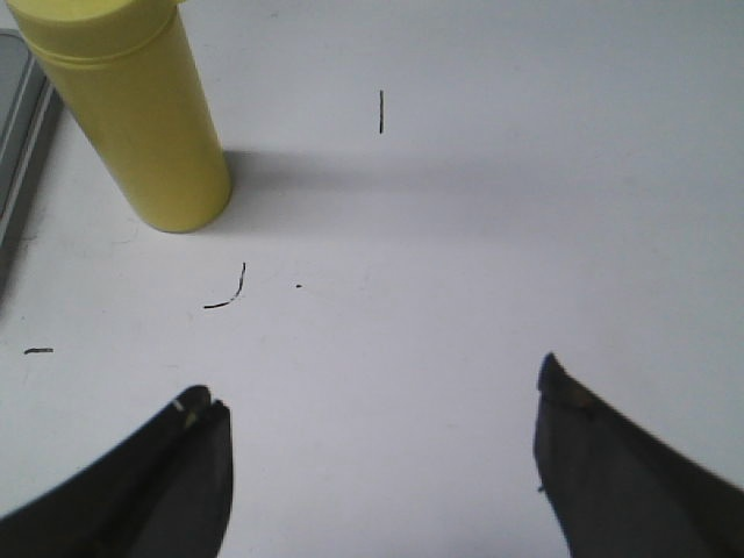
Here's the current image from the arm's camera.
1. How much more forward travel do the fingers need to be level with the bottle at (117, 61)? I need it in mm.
Roughly 151mm ahead of the tips.
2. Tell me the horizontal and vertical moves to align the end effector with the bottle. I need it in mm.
Jog 103mm to the left and 67mm up.
